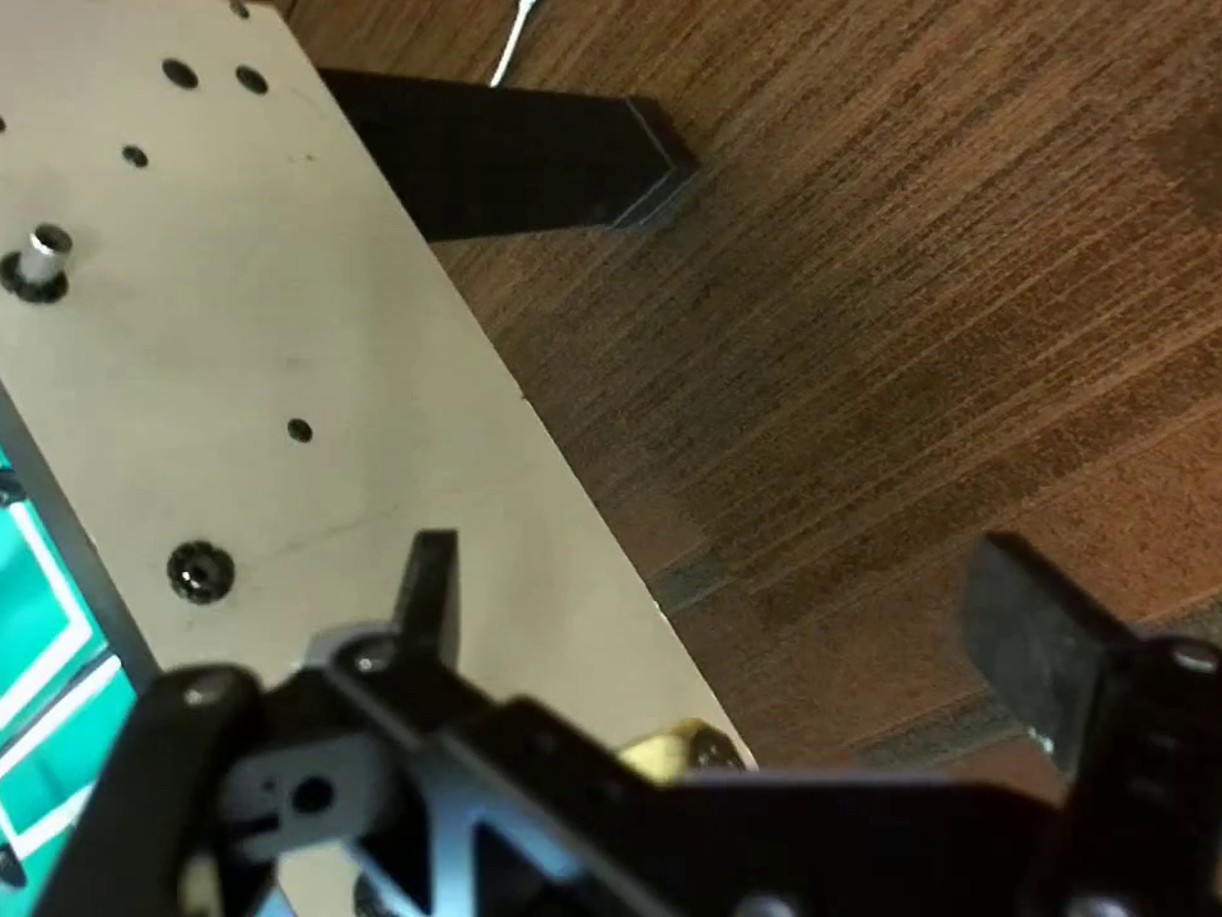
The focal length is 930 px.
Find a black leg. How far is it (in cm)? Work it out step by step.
Position in the image: (523, 153)
Endpoints: (499, 236), (511, 88)
Size in the image = √((511 − 499)² + (236 − 88)²) = 148 px
Actual size ≈ 13.2 cm
Depth = focal length × actual size / size in the image = 930 × 13.2 / 148 = 82.9 cm
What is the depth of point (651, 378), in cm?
110.5
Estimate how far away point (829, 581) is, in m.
1.035
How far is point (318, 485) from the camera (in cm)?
44.1
